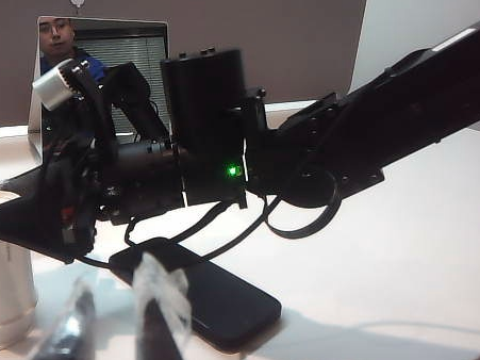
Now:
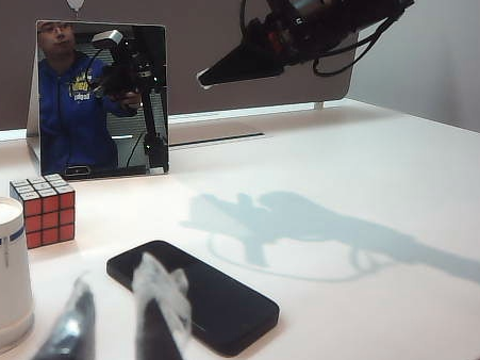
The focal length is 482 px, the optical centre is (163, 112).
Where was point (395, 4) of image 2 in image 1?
moved
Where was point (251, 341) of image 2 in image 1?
[253, 338]
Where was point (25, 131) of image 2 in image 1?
[26, 127]
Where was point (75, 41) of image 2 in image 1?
[74, 38]
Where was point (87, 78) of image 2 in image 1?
hidden
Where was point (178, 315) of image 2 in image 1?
[178, 315]
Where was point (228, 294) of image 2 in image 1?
[229, 291]
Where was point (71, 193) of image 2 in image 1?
hidden
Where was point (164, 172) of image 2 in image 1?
hidden
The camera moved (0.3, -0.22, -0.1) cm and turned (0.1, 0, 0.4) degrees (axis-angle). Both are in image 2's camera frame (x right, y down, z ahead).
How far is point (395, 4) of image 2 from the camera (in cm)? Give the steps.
In image 1: it moved, so can't triangulate
Depth by eye ≈ 46.2 cm
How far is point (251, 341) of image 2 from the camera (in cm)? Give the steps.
In image 1: (253, 338)
Lens distortion: small
Corrected for the turn = (253, 338) rotated by (-0.1, 0, -0.4) degrees = (255, 338)
Disparity in x = 255 - 251 = 4 px, too small to triangulate
Depth by eye ≈ 39.6 cm
